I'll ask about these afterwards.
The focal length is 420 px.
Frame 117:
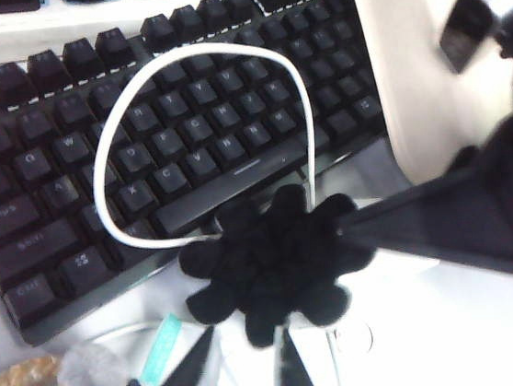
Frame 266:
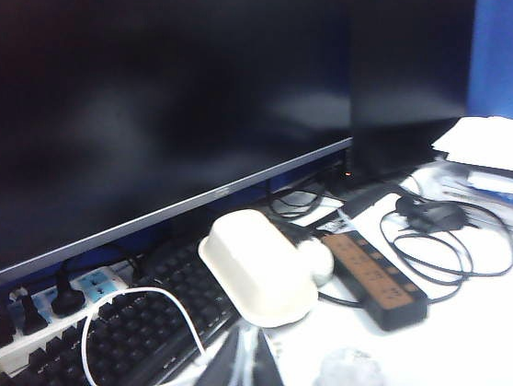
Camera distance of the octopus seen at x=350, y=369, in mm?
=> It's about 410mm away.
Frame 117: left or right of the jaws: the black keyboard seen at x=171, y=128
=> Hmm, left.
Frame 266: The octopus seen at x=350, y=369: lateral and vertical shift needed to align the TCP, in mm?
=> About 68mm right and 294mm down.
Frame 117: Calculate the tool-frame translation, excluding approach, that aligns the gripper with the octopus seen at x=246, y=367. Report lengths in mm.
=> You'd go 14mm left and 123mm down.
